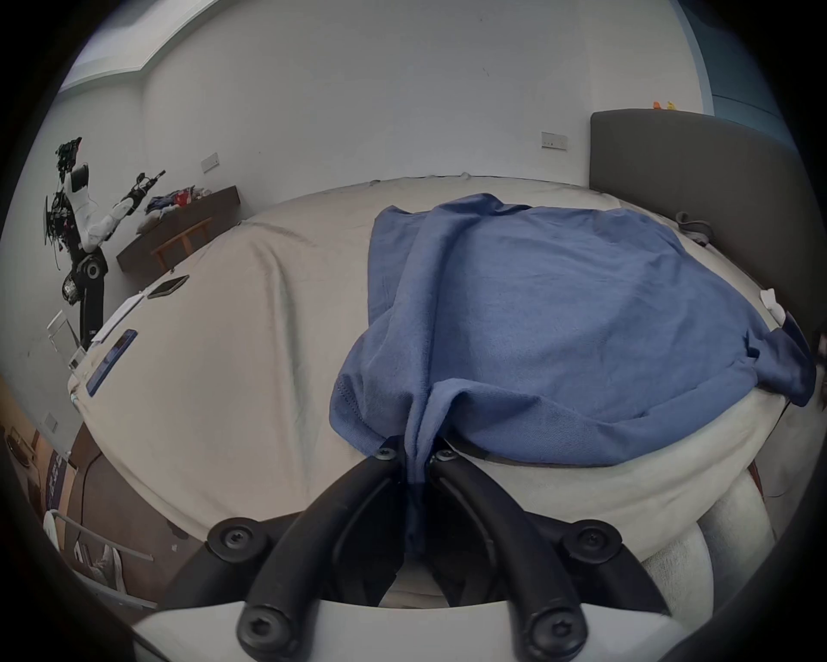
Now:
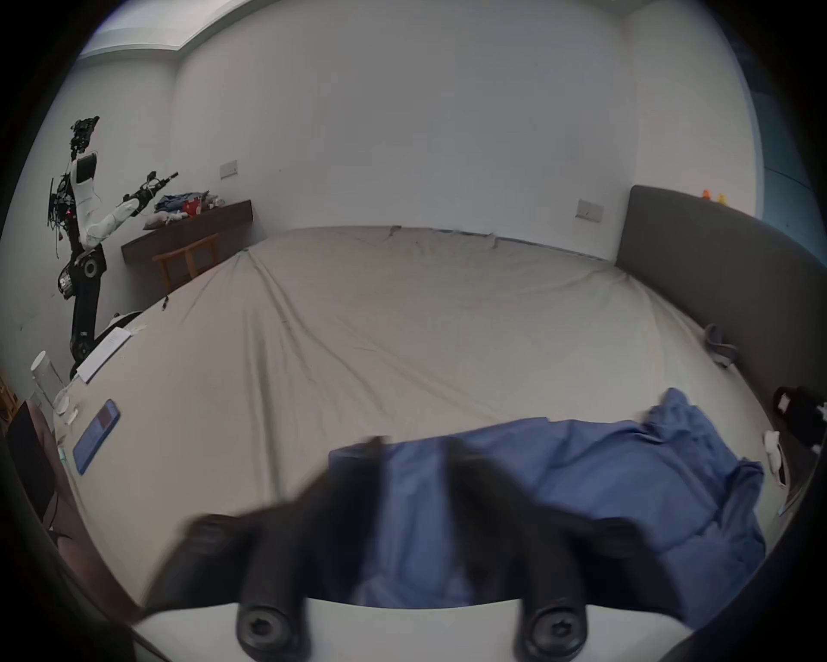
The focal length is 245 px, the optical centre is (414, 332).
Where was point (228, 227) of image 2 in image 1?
[218, 212]
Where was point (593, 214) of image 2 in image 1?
[558, 144]
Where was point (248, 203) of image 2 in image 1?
[234, 189]
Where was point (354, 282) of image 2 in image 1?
[343, 207]
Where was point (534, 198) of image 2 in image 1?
[499, 136]
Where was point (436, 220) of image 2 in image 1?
[412, 169]
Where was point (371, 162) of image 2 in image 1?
[343, 128]
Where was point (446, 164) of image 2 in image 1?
[412, 118]
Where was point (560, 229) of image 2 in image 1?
[529, 161]
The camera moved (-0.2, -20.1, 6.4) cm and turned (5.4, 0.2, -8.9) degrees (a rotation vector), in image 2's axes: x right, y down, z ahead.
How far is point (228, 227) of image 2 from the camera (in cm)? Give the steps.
Match in image 1: (218, 212)
Lens distortion: too large to triangulate
Depth: about 106.5 cm
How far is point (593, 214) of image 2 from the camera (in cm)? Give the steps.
Match in image 1: (558, 144)
Lens distortion: too large to triangulate
Depth: about 100.6 cm
